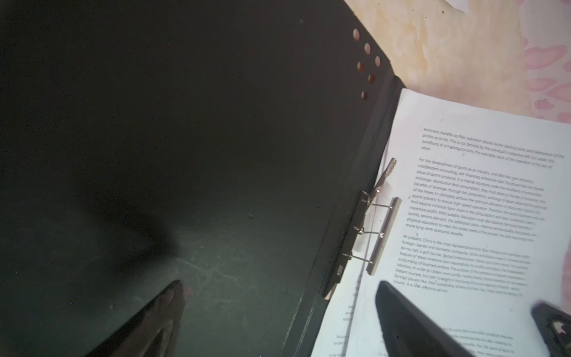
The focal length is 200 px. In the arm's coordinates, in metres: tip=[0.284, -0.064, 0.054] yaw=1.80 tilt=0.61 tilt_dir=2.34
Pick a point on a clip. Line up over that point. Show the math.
Clip: at (385, 235)
Going straight down, the gripper lands at: (242, 249)
Gap right in the image ≈ 0.141 m
Gap up in the image ≈ -0.019 m (as if seen from straight overhead; perspective puts the point's pixel above the landing spot)
Image right, in the arm's axes = (cos(yaw), sin(yaw)) = (cos(1.80), sin(1.80)) = (-0.227, 0.974)
Image up, in the arm's axes = (-sin(yaw), cos(yaw)) = (-0.974, -0.227)
Move = gap right · image right + gap up · image up = 0.141 · (-0.227, 0.974) + (-0.019) · (-0.974, -0.227) = (-0.014, 0.142) m
Target = tip + move = (0.284, -0.064) + (-0.014, 0.142) = (0.270, 0.078) m
Distance to move = √((-0.014)² + 0.142²) = 0.143 m
Lined up before moving (within 0.02 m)? 0.143 ≥ 0.02, so no
